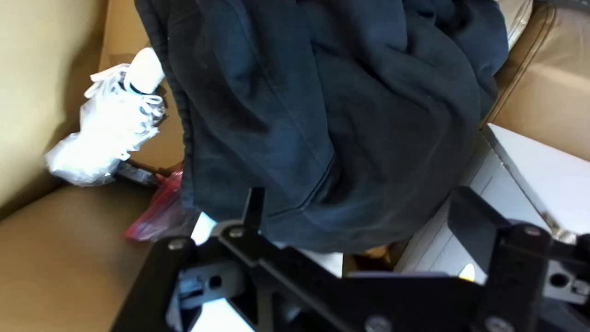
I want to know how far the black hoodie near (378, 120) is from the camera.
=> It's about 368 millimeters away.
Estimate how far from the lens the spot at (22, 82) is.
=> The camera is 421 millimeters from the spot at (22, 82).
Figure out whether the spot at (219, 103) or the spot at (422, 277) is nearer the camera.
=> The spot at (422, 277) sits closer.
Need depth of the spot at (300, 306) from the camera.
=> The depth is 82 millimeters.
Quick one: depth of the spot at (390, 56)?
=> The spot at (390, 56) sits about 343 millimeters away.
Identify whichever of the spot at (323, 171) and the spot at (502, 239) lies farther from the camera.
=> The spot at (323, 171).
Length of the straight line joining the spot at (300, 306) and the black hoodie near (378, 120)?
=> approx 311 millimeters
